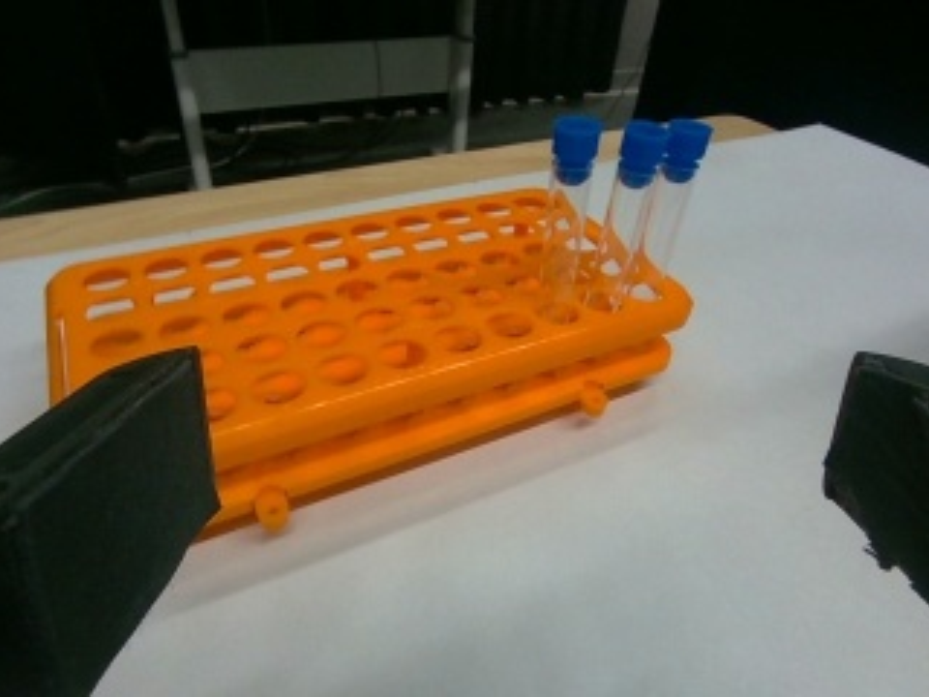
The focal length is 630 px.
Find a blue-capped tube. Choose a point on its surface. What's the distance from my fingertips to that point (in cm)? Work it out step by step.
Where the fingertips would meet: pixel (512, 391), depth ≈ 11.4 cm
Blue-capped tube: pixel (686, 132), depth ≈ 22.7 cm
Ahead = object depth - fingertip depth = 22.7 - 11.4 = 11.3 cm
Right of the fingertips ≈ 7.3 cm
Down from the fingertips ≈ -8.6 cm
Straight-line distance = √(ahead² + right² + down²) = √(11.3² + 7.3² + (-8.6)²) = 16.0 cm
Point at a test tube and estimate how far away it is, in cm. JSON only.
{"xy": [576, 129], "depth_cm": 20.9}
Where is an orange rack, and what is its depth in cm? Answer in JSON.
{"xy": [378, 341], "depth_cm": 23.2}
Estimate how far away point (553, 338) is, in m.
0.242
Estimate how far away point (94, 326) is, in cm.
22.8
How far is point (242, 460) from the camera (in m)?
0.200
